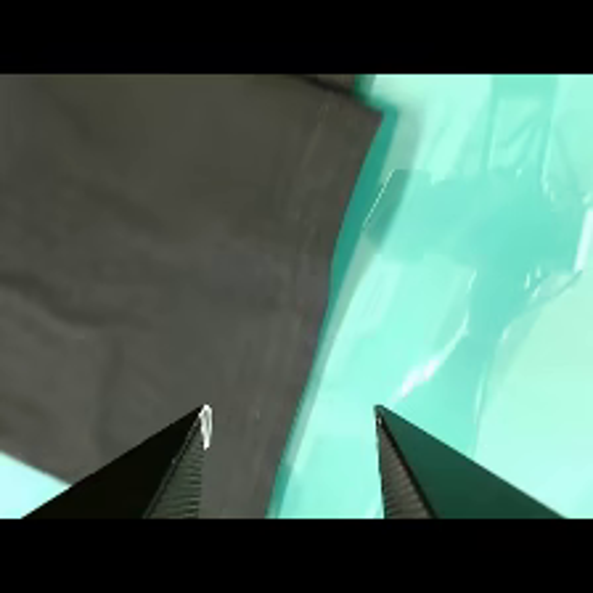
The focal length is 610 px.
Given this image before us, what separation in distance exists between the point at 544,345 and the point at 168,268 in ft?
0.516

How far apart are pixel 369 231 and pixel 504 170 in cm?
5.2

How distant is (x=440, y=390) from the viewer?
0.254 meters

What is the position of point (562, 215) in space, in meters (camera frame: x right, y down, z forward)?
(0.107, -0.040, 0.213)

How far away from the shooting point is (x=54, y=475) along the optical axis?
0.339m

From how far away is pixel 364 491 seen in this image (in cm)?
28.6

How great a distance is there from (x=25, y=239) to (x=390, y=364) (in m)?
0.178

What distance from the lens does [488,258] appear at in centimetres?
22.7

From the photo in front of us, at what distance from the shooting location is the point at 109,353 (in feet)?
0.981

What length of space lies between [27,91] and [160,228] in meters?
0.078

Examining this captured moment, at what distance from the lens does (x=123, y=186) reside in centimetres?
26.0

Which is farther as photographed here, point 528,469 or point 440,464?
point 528,469

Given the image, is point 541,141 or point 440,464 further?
point 541,141

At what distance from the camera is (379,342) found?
0.832 ft

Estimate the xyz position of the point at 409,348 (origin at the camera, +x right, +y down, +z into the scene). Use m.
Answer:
(0.062, 0.008, 0.250)

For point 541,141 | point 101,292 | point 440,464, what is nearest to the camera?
point 440,464

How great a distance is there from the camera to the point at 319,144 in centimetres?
22.4

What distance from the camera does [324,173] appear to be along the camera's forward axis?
0.226 m

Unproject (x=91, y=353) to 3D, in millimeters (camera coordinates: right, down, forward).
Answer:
(-83, 12, 303)

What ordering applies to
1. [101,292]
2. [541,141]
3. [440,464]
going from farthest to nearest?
1. [101,292]
2. [541,141]
3. [440,464]

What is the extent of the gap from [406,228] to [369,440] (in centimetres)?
9.9

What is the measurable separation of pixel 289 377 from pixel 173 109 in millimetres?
122
